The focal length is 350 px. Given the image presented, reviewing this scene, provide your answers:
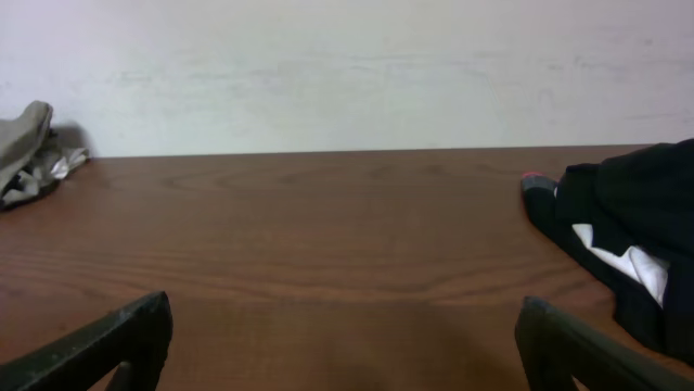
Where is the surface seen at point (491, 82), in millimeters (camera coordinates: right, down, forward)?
(229, -173, 542)

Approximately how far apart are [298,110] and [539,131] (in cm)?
40.1

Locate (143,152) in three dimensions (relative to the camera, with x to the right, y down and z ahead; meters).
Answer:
(-0.379, -0.078, 0.663)

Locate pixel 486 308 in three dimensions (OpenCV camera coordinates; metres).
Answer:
(0.126, 0.101, 0.309)

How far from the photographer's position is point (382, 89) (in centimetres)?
56.1

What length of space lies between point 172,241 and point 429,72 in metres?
0.43

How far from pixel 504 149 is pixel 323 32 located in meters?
0.35

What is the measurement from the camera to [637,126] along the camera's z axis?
0.56 meters

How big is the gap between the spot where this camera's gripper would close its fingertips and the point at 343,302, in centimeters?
23.9

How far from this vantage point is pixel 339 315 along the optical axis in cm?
31.3

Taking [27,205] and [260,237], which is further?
[27,205]

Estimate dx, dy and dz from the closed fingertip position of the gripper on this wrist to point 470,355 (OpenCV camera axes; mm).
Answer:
(98, 90, 176)

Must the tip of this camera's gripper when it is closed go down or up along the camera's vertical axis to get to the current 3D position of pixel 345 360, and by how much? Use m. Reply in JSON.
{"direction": "down", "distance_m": 0.095}

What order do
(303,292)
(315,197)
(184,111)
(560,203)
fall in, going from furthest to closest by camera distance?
(184,111), (315,197), (560,203), (303,292)

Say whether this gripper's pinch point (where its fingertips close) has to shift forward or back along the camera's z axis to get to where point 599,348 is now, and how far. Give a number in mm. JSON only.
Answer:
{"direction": "back", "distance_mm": 28}

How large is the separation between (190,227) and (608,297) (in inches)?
17.92

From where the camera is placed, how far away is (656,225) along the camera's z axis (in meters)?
0.30

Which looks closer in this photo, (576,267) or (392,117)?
(576,267)

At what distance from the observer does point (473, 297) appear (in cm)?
32.1

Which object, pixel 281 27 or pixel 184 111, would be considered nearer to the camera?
pixel 281 27

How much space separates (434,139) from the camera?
1.946 feet

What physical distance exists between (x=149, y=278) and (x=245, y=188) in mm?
194

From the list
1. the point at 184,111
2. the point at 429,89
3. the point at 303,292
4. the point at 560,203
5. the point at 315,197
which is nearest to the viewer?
the point at 303,292

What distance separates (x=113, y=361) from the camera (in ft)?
0.23

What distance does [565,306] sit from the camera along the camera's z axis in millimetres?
305

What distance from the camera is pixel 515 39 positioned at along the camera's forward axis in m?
0.51

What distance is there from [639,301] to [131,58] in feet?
2.40
